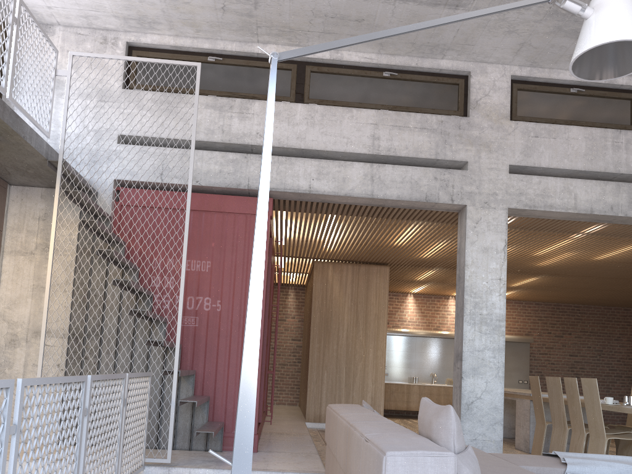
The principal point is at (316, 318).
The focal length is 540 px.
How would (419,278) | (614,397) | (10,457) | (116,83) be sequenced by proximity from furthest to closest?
1. (614,397)
2. (419,278)
3. (116,83)
4. (10,457)

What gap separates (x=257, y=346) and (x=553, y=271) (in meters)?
9.48

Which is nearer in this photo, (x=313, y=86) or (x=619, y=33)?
(x=619, y=33)

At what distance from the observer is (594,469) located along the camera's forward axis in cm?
438

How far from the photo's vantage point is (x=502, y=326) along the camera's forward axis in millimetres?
6630

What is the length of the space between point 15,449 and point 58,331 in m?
4.02

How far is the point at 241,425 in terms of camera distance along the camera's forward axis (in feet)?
8.47

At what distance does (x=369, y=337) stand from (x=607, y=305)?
27.2 feet

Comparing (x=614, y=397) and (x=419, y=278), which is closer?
(x=419, y=278)

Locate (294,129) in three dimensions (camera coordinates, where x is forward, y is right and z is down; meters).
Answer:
(6.68, -0.27, -2.34)

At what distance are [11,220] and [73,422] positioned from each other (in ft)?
13.3

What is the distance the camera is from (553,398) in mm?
7198

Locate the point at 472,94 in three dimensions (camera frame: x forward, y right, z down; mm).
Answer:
(6870, 1986, -2841)

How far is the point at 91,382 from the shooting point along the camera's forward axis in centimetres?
361

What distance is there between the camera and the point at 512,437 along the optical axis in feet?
33.7

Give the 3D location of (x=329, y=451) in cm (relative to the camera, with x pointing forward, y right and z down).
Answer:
(495, 13, 122)

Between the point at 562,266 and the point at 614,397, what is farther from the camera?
the point at 614,397

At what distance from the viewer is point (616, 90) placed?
7099mm

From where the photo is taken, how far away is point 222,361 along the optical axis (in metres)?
6.50

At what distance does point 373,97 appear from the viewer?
271 inches

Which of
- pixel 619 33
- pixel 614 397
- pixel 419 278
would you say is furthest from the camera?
pixel 614 397

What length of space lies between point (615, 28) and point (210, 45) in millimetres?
5055

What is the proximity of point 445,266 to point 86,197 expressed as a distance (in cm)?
705
